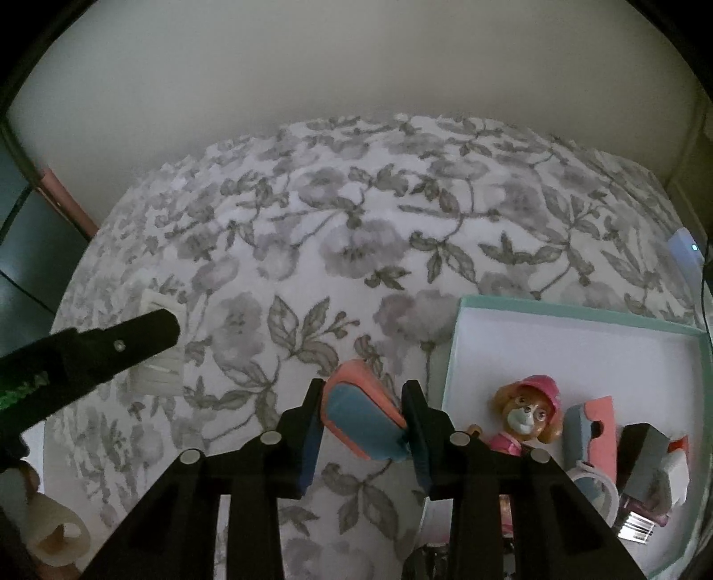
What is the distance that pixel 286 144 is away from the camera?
1.188ft

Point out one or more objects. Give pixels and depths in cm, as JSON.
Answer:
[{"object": "coral-and-blue plastic block", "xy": [362, 420], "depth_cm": 9.5}, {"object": "pink-hatted toy dog", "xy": [527, 417], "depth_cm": 12.3}, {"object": "shallow mint-rimmed white box", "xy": [579, 312], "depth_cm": 15.1}]

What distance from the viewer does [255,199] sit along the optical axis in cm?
30.5

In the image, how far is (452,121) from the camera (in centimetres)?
31.7

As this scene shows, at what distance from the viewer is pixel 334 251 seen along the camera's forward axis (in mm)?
242

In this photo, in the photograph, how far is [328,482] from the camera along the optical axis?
16.1cm

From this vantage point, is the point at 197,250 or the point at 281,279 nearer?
the point at 281,279

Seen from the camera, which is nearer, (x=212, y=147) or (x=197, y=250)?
(x=197, y=250)

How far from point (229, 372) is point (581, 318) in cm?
28.4

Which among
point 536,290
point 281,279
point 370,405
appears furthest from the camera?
point 281,279

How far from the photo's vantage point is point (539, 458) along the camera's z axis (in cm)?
6.2

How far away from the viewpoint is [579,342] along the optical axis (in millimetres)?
161

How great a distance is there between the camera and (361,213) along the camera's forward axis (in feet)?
0.780

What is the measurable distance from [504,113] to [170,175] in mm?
680

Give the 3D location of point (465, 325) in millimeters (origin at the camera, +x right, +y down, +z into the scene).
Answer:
(75, 8, 186)

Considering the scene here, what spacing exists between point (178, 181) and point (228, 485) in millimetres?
574

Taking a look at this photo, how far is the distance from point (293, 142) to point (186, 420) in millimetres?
404

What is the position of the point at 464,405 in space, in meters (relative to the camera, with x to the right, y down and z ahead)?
(0.068, 0.060, 0.165)
